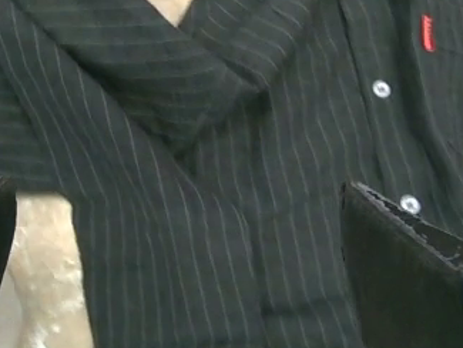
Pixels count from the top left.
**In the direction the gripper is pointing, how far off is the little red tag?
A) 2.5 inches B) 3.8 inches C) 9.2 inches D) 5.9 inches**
C) 9.2 inches

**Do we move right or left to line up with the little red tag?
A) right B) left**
A) right

